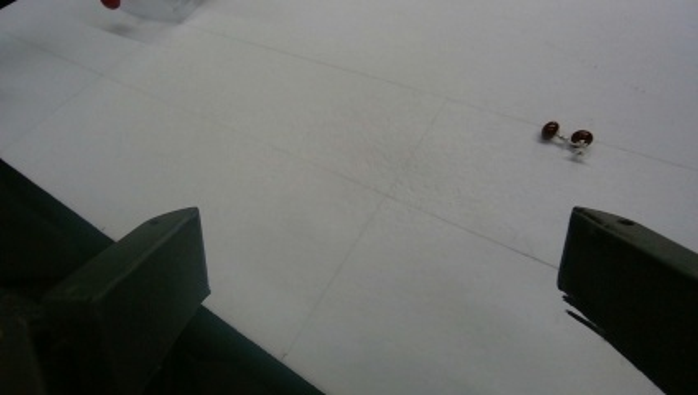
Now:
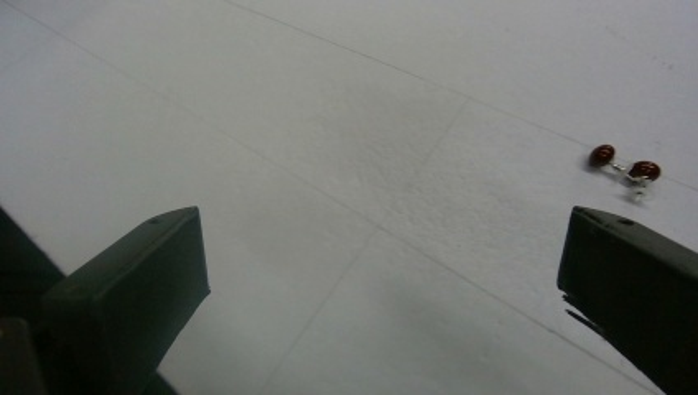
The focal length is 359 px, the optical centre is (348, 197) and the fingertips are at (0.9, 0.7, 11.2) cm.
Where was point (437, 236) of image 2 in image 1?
[432, 198]
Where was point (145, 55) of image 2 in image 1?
[180, 86]
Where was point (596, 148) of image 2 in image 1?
[545, 125]
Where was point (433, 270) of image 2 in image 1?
[432, 222]
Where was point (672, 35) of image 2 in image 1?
[594, 44]
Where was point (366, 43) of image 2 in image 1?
[362, 65]
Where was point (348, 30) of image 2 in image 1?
[346, 56]
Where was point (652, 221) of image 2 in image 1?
[592, 173]
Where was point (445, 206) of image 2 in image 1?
[436, 176]
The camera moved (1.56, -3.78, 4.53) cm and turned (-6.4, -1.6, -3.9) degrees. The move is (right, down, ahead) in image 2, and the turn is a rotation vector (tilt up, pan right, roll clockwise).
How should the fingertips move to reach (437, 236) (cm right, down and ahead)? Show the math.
Match in image 1: (432, 198)
Lens distortion: small
Without the rotation = (432, 198) rotated by (6.4, 1.6, 3.9) degrees = (444, 164)
Shift in y = 164 − 236 = -72 px
Pixels from centre = 164 − 197 = -33 px
Depth = (focal length × move down − pixels from centre × move ahead) / shift = (359 × (-3.78) − (-33) × 4.53) / (-72) = (-1357.02 − (-149.49)) / (-72) = -1207.53 / (-72) = 16.8 cm
Right of the camera = (x − centre x) × depth / focal length = (437 − 348) × 16.8 / 359 = 4.2 cm
Down from the camera = (y − centre y) × depth / focal length = (236 − 197) × 16.8 / 359 = 1.8 cm
From the fingertips = (right, down, depth) − fingertips = (4.2, 1.8, 16.8) − (0.9, 0.7, 11.2) = (3.3, 1.1, 5.6) cm
If I closed now, would that point be between the fingertips? no
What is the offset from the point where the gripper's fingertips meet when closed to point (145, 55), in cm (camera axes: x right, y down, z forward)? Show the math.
Match in image 1: (180, 86)
Lens distortion: small
Without the rotation = (180, 86) rotated by (6.4, 1.6, 3.9) degrees = (195, 31)
Shift in x = 195 − 145 = 50 px
Pixels from centre = 195 − 348 = -153 px
Depth = (focal length × move right − pixels from centre × move ahead) / shift = (359 × 1.56 − (-153) × 4.53) / 50 = (560.04 − (-693.09)) / 50 = 1253.13 / 50 = 25.1 cm
Right of the camera ≈ -14.4 cm
Down from the camera ≈ -10.0 cm
From the fingertips = (right, down, depth) − fingertips = (-14.4, -10.0, 25.1) − (0.9, 0.7, 11.2) = (-15.3, -10.7, 13.9) cm
If I closed now, would that point be between the fingertips? no
